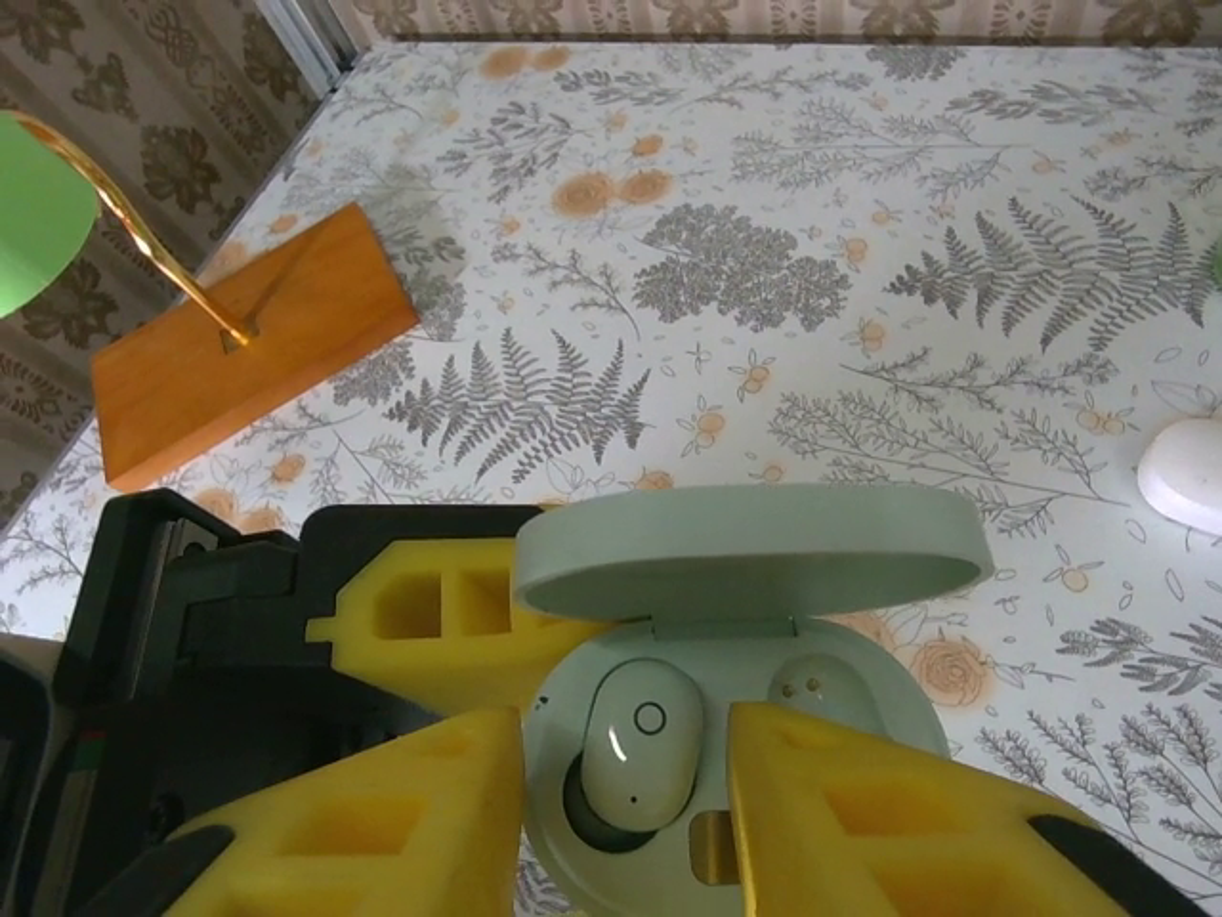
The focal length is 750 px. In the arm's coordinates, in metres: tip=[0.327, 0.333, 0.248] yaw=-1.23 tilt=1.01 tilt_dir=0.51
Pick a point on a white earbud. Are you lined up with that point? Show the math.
White earbud: pixel (640, 746)
Where the gripper would land, going straight down: (628, 744)
Gap right in the picture: about 0.002 m
Gap up in the picture: about -0.001 m
Picture right, in the arm's axes = (cos(yaw), sin(yaw)) = (cos(-1.23), sin(-1.23)) = (0.334, -0.942)
Picture up, in the arm's axes = (-sin(yaw), cos(yaw)) = (0.942, 0.334)
Move = gap right * picture right + gap up * picture up = 0.002 * (0.334, -0.942) + (-0.001) * (0.942, 0.334) = (0.000, -0.002) m
Target = tip + move = (0.327, 0.333) + (0.000, -0.002) = (0.327, 0.331) m
Length of the move = sqrt(0.000^2 + (-0.002)^2) = 0.002 m
Lined up (within 0.02 m)? 0.002 < 0.02, so yes
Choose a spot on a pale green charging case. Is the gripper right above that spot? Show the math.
Pale green charging case: pixel (755, 556)
Where the gripper would land, going straight down: (628, 744)
Gap right in the picture: about 0.020 m
Gap up in the picture: about 0.013 m
Picture right, in the arm's axes = (cos(yaw), sin(yaw)) = (cos(-1.23), sin(-1.23)) = (0.334, -0.942)
Picture up, in the arm's axes = (-sin(yaw), cos(yaw)) = (0.942, 0.334)
Move = gap right * picture right + gap up * picture up = 0.020 * (0.334, -0.942) + 0.013 * (0.942, 0.334) = (0.019, -0.014) m
Target = tip + move = (0.327, 0.333) + (0.019, -0.014) = (0.346, 0.319) m
Length of the move = sqrt(0.019^2 + (-0.014)^2) = 0.024 m
Lined up (within 0.02 m)? 0.024 >= 0.02, so no
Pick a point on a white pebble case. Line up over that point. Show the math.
White pebble case: pixel (1188, 470)
Where the gripper would land, going straight down: (628, 744)
Gap right in the picture: about 0.176 m
Gap up in the picture: about 0.124 m
Picture right, in the arm's axes = (cos(yaw), sin(yaw)) = (cos(-1.23), sin(-1.23)) = (0.334, -0.942)
Picture up, in the arm's axes = (-sin(yaw), cos(yaw)) = (0.942, 0.334)
Move = gap right * picture right + gap up * picture up = 0.176 * (0.334, -0.942) + 0.124 * (0.942, 0.334) = (0.176, -0.124) m
Target = tip + move = (0.327, 0.333) + (0.176, -0.124) = (0.503, 0.209) m
Length of the move = sqrt(0.176^2 + (-0.124)^2) = 0.215 m
Already lined up (within 0.02 m)? 0.215 >= 0.02, so no
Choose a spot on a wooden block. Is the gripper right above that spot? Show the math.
Wooden block: pixel (249, 363)
Where the gripper would land, going straight down: (628, 744)
Gap right in the picture: about -0.289 m
Gap up in the picture: about 0.280 m
Picture right, in the arm's axes = (cos(yaw), sin(yaw)) = (cos(-1.23), sin(-1.23)) = (0.334, -0.942)
Picture up, in the arm's axes = (-sin(yaw), cos(yaw)) = (0.942, 0.334)
Move = gap right * picture right + gap up * picture up = -0.289 * (0.334, -0.942) + 0.280 * (0.942, 0.334) = (0.167, 0.366) m
Target = tip + move = (0.327, 0.333) + (0.167, 0.366) = (0.494, 0.699) m
Length of the move = sqrt(0.167^2 + 0.366^2) = 0.402 m
Lined up (within 0.02 m)? 0.402 >= 0.02, so no
